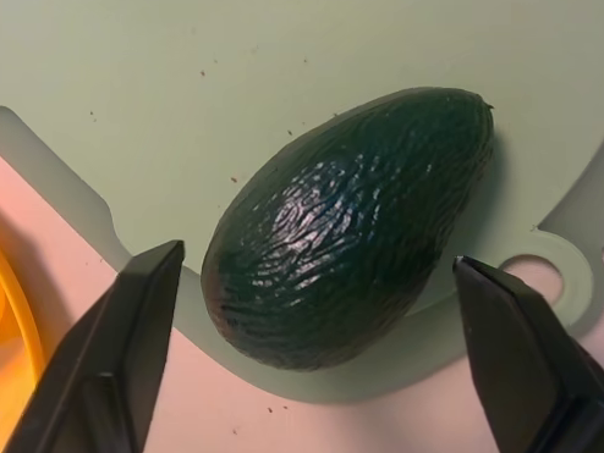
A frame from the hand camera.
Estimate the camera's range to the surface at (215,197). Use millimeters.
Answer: 185mm.
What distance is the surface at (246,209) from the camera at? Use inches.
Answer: 4.9in.
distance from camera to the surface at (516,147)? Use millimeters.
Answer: 148mm.
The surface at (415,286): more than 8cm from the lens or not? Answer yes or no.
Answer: Yes.
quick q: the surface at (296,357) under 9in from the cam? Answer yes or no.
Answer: Yes.
